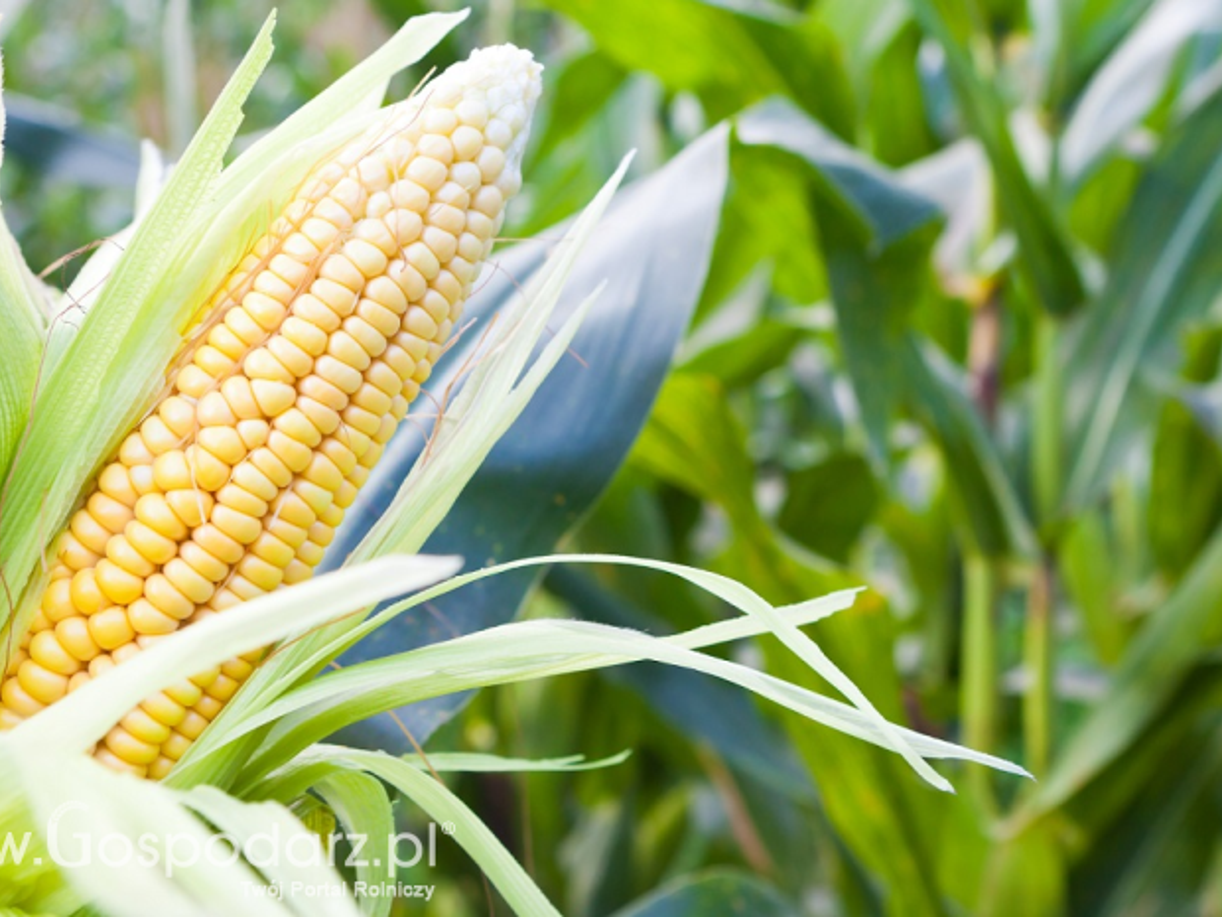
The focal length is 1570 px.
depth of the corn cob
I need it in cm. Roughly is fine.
36
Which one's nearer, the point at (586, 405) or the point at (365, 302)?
point at (365, 302)
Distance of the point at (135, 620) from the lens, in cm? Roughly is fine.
36
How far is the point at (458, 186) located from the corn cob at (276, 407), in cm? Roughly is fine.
7
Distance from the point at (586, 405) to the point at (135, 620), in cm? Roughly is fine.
17
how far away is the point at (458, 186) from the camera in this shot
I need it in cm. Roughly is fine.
37
